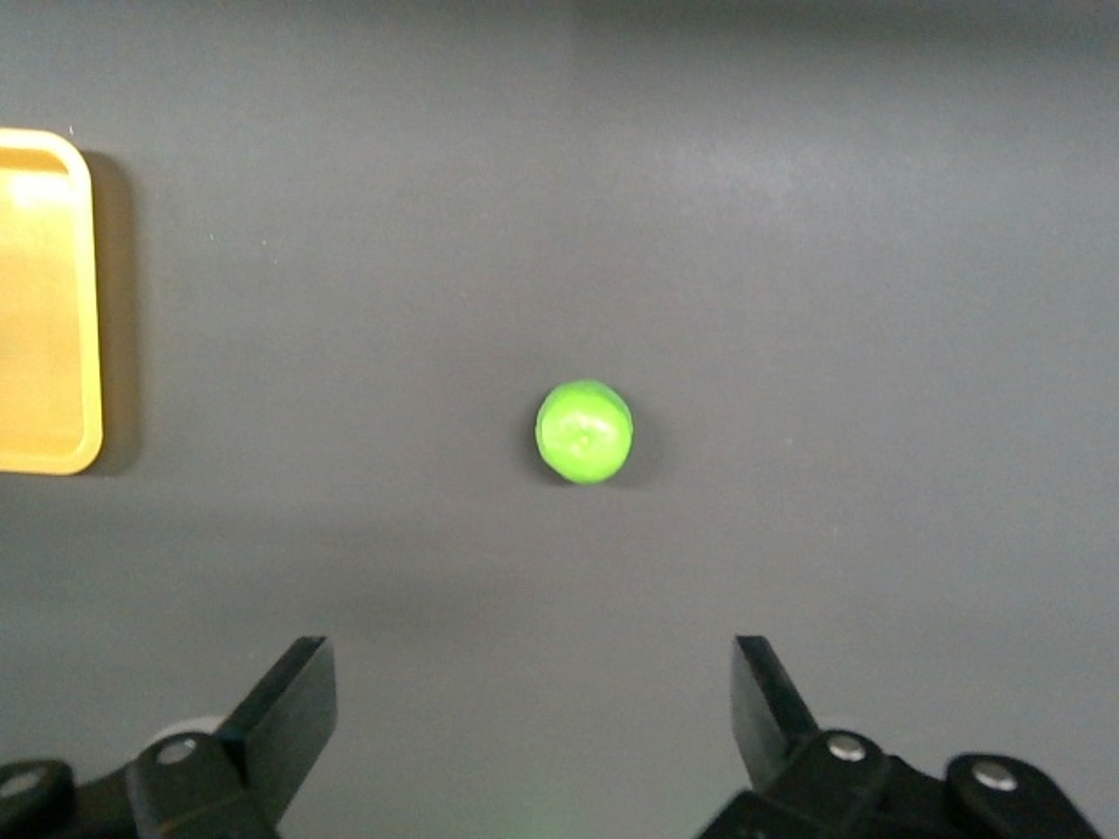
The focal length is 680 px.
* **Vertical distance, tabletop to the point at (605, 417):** 5.7cm
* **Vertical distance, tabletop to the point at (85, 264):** 2.2cm
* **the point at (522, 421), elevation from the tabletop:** 0.0cm
